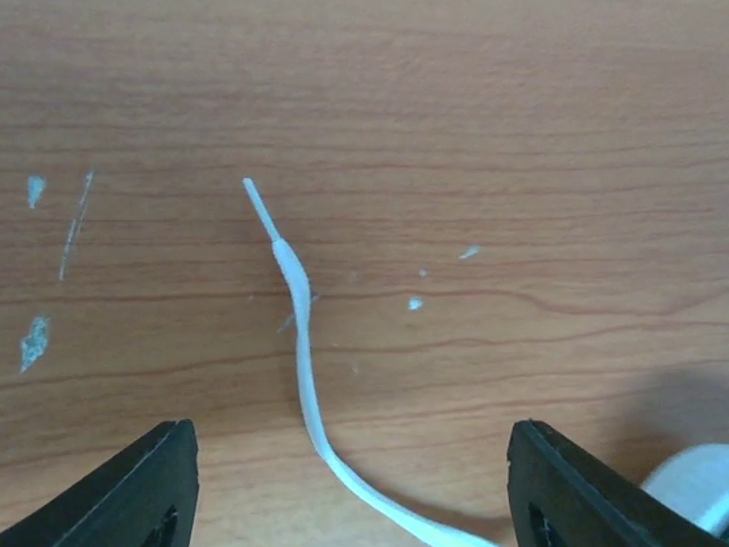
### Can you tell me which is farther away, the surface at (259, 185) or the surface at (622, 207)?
surface at (622, 207)

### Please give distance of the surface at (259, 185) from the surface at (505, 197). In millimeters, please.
78

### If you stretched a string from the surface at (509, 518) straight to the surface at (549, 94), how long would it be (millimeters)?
138

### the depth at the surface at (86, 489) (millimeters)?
65

